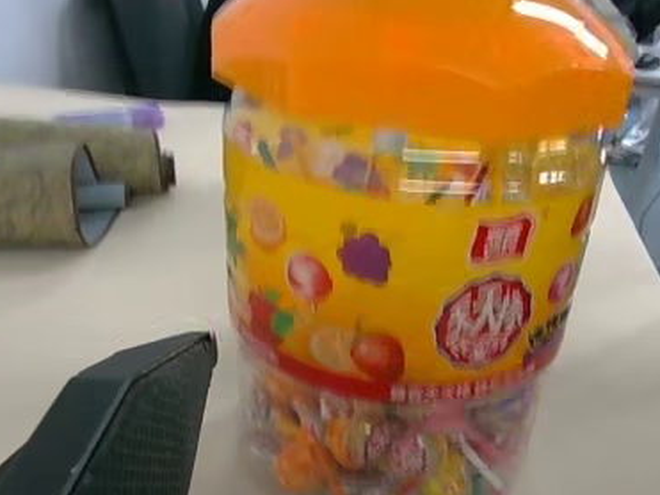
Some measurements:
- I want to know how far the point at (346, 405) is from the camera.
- about 22.3 cm
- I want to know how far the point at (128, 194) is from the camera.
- about 51.1 cm
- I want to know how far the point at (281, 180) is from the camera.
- about 20.1 cm
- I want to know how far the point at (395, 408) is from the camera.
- about 21.9 cm
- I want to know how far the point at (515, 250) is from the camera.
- about 19.5 cm
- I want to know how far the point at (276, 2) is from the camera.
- about 20.2 cm
